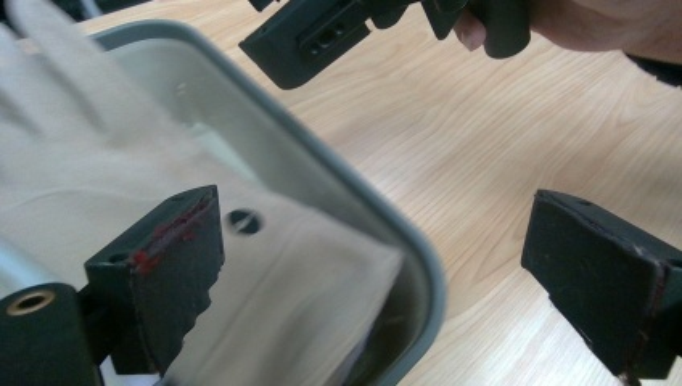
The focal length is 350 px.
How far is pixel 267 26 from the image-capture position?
0.381ft

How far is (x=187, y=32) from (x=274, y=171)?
11.1 cm

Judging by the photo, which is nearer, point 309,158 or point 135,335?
point 135,335

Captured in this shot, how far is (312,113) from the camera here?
319mm

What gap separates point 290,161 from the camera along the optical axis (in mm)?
201

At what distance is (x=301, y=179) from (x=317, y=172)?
0.018 metres

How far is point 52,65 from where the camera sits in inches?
8.46

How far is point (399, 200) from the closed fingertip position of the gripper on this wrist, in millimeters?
160

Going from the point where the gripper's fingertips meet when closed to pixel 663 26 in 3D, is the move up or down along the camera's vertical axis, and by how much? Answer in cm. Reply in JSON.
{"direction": "up", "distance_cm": 8.3}

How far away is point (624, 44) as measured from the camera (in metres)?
0.174

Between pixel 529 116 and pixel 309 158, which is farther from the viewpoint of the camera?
pixel 529 116

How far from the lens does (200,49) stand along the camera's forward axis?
0.228 metres

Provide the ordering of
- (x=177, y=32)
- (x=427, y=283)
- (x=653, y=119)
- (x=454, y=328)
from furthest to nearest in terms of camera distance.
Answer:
1. (x=653, y=119)
2. (x=177, y=32)
3. (x=454, y=328)
4. (x=427, y=283)

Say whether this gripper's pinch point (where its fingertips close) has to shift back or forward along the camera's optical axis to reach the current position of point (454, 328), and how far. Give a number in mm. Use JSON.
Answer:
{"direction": "forward", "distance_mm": 101}

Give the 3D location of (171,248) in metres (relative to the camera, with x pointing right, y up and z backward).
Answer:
(-0.034, -0.011, -0.071)

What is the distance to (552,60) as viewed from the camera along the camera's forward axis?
390 millimetres

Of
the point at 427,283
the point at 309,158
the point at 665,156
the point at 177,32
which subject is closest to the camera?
the point at 427,283

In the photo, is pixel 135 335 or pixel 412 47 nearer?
pixel 135 335

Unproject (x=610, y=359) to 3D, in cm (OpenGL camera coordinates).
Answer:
(5.4, -3.3, -6.9)

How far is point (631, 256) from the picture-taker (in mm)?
64

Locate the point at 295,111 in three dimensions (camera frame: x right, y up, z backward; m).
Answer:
(-0.040, 0.074, -0.319)

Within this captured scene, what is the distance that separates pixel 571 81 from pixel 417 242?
13.29 inches

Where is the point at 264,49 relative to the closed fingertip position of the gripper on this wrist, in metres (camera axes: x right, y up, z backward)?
(-0.036, 0.055, -0.005)

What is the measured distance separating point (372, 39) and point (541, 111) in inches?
7.64

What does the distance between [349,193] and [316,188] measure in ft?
0.087

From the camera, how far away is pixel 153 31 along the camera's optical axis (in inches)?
9.29

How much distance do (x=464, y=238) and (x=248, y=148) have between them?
16.5 cm
